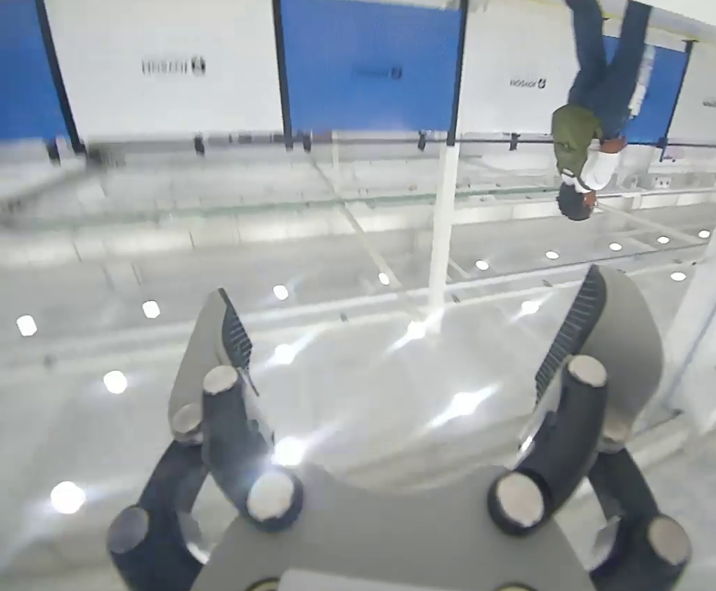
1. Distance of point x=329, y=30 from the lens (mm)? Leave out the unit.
2463
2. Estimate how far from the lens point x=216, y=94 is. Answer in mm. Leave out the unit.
2485
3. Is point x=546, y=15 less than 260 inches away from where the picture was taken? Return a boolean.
true
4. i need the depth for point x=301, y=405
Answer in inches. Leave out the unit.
159.1
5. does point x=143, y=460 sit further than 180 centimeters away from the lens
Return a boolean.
true
